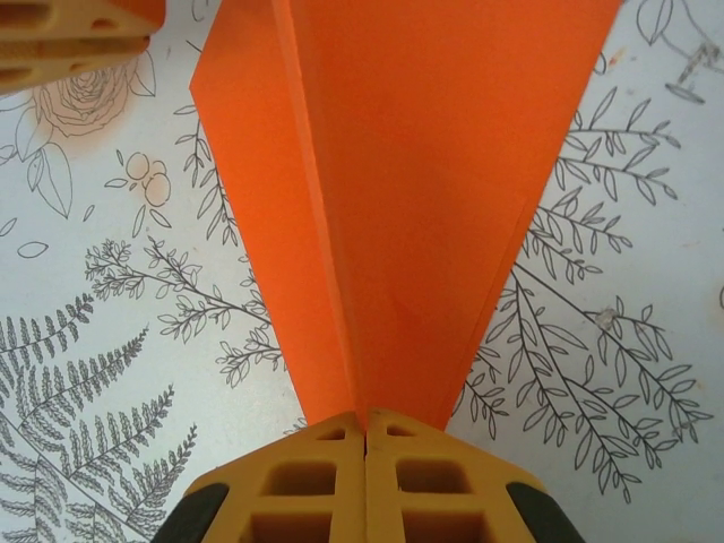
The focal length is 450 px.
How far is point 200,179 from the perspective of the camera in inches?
4.84

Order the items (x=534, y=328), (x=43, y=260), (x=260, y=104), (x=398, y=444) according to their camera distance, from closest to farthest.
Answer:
1. (x=398, y=444)
2. (x=534, y=328)
3. (x=260, y=104)
4. (x=43, y=260)

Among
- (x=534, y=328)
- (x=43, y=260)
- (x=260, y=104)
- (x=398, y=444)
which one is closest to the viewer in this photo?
(x=398, y=444)

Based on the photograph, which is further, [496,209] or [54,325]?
[54,325]

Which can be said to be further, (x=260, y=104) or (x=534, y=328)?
(x=260, y=104)

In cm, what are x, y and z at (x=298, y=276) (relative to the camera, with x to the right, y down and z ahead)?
(-1.6, 0.2, 11.3)

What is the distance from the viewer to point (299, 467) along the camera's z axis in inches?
2.84

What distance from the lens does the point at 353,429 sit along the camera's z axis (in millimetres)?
82

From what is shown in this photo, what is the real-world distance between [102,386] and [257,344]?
0.172 feet

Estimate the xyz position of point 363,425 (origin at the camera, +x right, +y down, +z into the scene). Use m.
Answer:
(0.000, 0.029, 0.083)

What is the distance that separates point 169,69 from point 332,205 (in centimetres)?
6.7

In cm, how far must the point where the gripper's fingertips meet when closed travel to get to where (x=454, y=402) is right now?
2.1

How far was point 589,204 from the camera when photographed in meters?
0.094

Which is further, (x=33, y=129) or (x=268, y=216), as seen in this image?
(x=33, y=129)

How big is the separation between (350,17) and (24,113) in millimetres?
114

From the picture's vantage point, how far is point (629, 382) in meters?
0.090

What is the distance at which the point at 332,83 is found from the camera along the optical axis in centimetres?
11.0

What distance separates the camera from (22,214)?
142 mm

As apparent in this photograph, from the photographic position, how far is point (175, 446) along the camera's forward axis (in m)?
0.120

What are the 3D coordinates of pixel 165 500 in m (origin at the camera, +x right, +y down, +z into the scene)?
(-0.054, 0.062, 0.120)

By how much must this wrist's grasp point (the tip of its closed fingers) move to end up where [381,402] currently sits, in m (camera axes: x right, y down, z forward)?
(0.004, -0.004, 0.010)

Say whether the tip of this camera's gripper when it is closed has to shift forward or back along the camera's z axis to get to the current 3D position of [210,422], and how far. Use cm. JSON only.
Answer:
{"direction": "forward", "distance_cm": 2.4}

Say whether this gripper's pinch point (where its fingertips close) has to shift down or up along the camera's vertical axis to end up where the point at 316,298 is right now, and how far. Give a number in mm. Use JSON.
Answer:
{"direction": "up", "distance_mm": 27}

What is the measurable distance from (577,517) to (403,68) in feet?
0.348

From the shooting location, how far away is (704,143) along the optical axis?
8.9cm

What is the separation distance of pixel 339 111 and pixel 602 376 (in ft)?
0.277

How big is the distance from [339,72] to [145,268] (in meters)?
0.076
